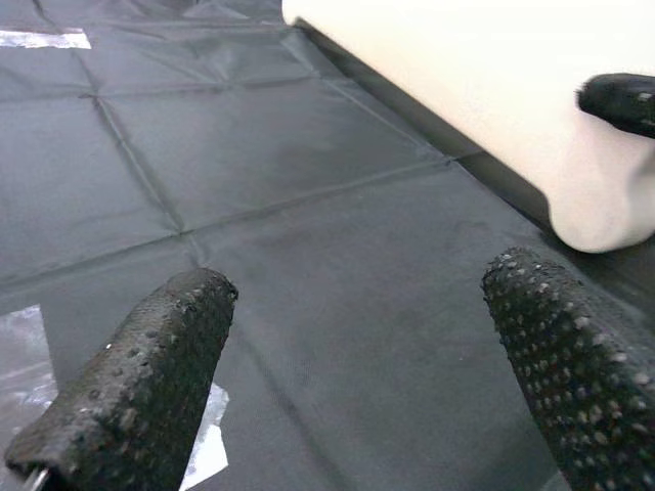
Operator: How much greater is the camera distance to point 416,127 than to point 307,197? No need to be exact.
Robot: About 10 cm.
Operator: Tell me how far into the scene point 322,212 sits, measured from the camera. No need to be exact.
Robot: About 27 cm.
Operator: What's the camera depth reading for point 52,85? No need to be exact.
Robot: About 34 cm.
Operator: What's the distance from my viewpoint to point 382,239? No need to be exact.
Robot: About 26 cm.
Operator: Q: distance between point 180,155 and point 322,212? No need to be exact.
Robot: About 11 cm.
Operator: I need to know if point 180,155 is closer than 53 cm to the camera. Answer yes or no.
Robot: Yes.
